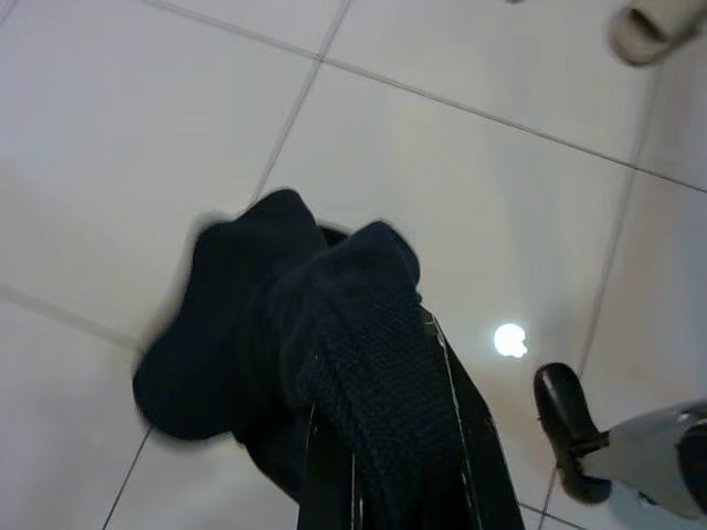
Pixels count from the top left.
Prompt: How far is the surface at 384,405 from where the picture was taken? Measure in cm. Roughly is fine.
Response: 7 centimetres

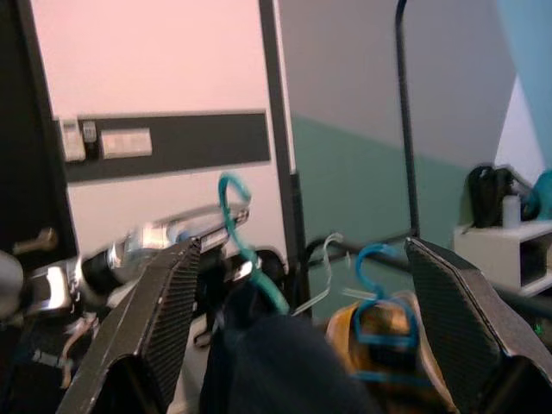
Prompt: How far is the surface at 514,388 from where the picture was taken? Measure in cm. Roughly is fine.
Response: 7 centimetres

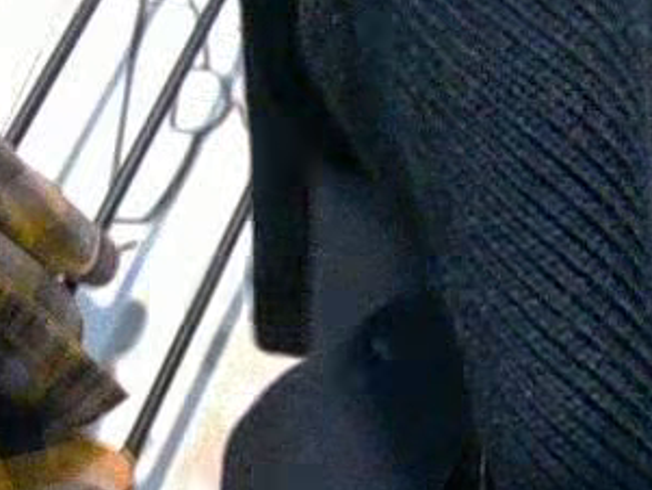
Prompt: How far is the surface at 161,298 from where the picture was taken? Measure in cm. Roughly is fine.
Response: 87 centimetres

